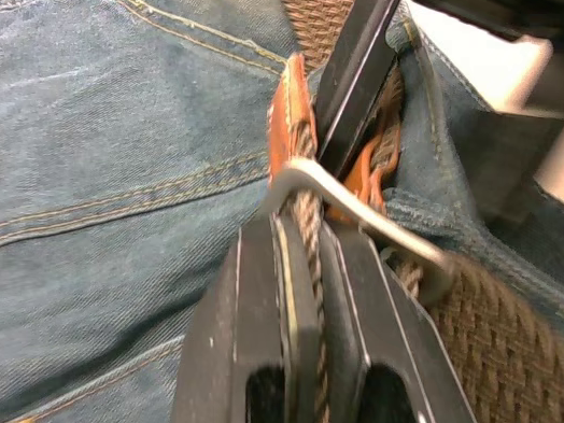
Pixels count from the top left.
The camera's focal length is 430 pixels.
Camera-to-silver buckle at (354, 210) range (centimeters)? 8.4 cm
What distance separates the spot at (146, 110) from the camera (centimeters)? 19.6 cm
Are the camera and the spot at (386, 161) less than 4.4 cm apart? (Y/N) N
How far is the spot at (378, 243) from where the picture was taken (centimeters)? 8.7 cm
For this image, determine the depth of the spot at (421, 186). Give it in centimeters. 10.3 cm
Give me the range from the camera to the spot at (151, 376). Give it in centimeters. 14.5 cm
From the spot at (378, 243), how far is the silver buckle at (354, 210) (centimeters)? 0.9 cm
Quick one: depth of the spot at (438, 268) (centimeters)? 8.7 cm
